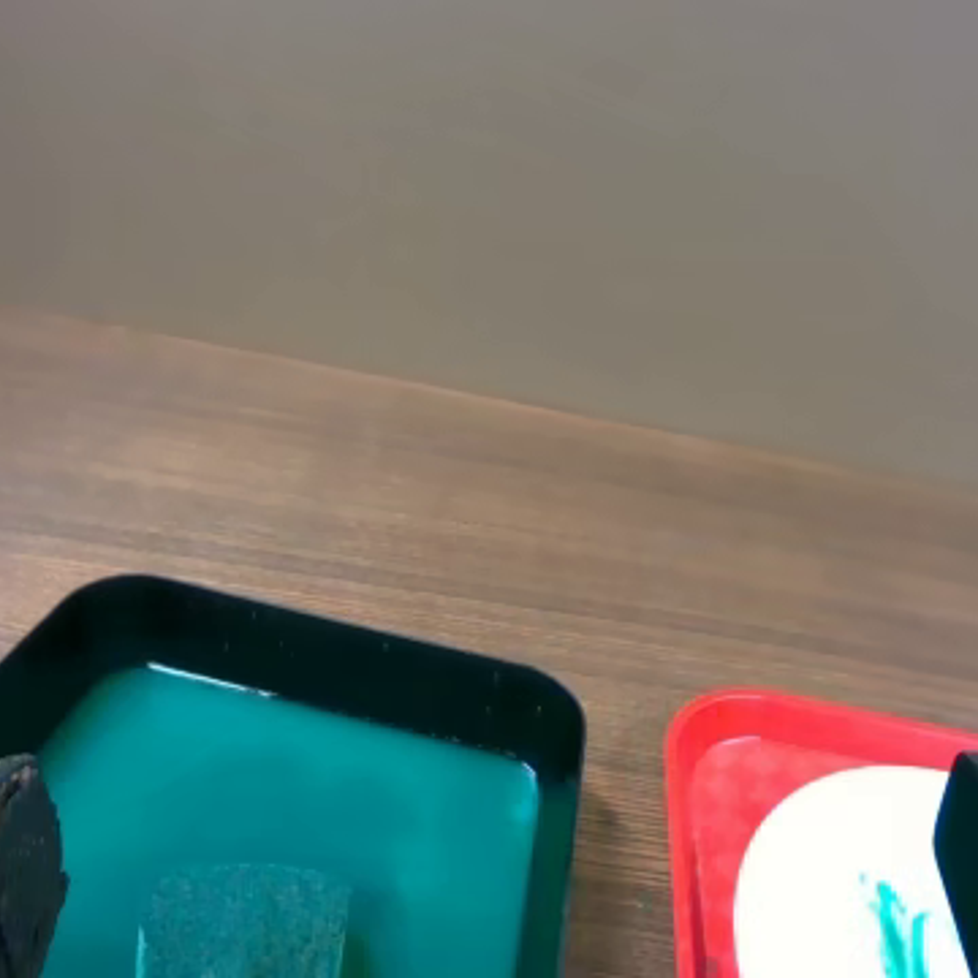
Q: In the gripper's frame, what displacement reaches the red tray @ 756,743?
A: 4.0 in to the right, 6.9 in down and 8.1 in forward
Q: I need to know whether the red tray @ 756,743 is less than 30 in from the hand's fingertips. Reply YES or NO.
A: YES
